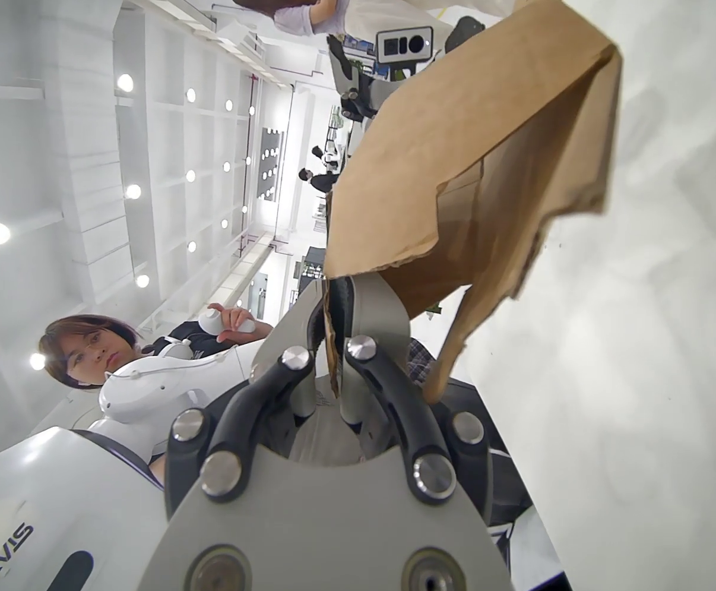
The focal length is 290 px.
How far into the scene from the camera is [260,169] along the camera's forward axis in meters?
6.162

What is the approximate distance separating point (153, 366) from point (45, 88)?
15.678 ft

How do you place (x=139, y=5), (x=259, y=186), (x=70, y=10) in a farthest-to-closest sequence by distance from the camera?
(x=259, y=186) → (x=139, y=5) → (x=70, y=10)

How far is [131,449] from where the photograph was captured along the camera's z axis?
0.349 m

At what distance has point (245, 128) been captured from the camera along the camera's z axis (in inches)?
231.93

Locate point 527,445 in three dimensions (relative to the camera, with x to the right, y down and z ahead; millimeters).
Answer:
(208, 184, 356)

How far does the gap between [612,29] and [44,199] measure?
16.544 feet

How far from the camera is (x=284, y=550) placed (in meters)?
0.050

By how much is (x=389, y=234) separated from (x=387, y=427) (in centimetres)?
5.3

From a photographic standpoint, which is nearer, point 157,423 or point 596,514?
point 596,514

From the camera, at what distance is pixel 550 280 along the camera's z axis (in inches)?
13.90

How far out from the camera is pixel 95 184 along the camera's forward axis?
3.282 metres

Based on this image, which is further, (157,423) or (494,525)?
(494,525)

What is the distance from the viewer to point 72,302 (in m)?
3.482

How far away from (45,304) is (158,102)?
10.768 feet

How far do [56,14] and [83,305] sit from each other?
11.818ft

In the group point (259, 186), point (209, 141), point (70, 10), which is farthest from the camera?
point (259, 186)

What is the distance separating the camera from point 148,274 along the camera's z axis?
14.488ft

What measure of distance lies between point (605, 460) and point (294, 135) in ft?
22.541

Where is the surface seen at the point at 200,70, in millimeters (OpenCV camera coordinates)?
(-2774, -3957, 4372)

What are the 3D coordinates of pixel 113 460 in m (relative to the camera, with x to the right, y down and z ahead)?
(-0.277, 0.188, 0.294)

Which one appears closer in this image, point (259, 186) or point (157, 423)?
point (157, 423)

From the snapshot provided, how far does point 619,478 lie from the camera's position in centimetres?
24.2
